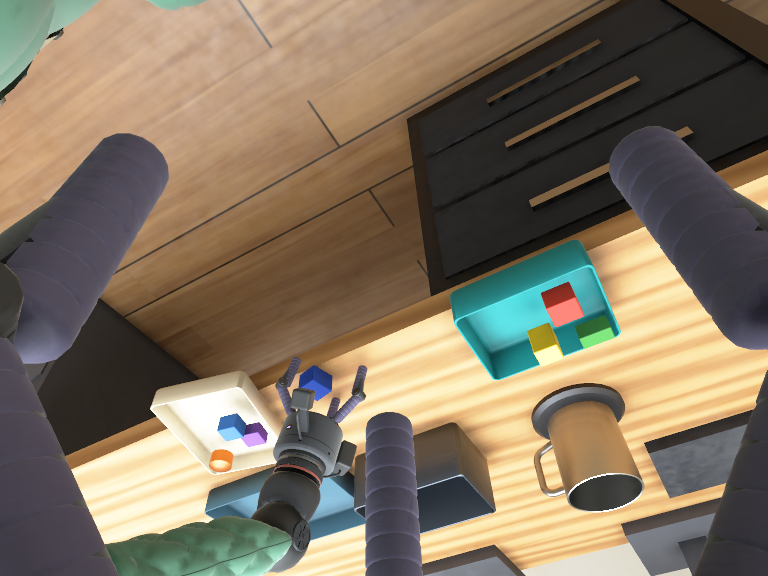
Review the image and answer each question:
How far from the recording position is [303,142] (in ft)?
4.562

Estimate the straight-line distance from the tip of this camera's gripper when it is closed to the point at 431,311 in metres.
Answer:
0.652

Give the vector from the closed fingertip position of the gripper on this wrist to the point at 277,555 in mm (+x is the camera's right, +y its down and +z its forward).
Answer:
(-117, 295, 477)

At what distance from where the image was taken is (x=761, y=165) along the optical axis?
65.1 cm

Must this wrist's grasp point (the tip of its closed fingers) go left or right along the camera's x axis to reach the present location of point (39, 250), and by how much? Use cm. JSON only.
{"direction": "left", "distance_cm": 4.8}

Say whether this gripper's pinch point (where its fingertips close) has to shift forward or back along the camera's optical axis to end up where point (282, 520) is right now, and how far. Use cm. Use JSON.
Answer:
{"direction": "forward", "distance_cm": 50.7}

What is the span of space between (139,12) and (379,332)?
913 millimetres

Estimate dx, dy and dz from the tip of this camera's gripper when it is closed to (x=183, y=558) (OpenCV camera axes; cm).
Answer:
(-18.3, 24.9, 37.6)

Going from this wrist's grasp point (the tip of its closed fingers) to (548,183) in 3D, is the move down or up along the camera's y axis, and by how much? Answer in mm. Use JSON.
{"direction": "up", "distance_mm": 163}

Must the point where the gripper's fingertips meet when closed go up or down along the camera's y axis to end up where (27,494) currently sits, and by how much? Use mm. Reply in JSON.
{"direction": "down", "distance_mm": 25}

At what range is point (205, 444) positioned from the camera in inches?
37.20

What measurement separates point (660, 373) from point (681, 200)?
0.873 metres

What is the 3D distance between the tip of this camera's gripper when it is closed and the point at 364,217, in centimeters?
142.4

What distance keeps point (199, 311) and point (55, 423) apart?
50.2cm

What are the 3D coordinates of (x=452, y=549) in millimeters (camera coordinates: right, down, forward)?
(152, 580, 1237)

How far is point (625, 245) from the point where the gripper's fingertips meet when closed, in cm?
64.5

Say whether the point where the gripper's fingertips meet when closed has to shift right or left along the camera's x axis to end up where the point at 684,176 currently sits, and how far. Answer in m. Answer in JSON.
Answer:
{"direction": "right", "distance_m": 0.048}

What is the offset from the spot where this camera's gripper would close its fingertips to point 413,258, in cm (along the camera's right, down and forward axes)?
(8.5, -8.3, 150.8)

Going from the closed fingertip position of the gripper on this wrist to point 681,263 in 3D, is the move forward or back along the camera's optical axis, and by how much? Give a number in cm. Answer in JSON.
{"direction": "back", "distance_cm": 4.4}

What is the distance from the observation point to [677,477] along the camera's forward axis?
1.021 metres
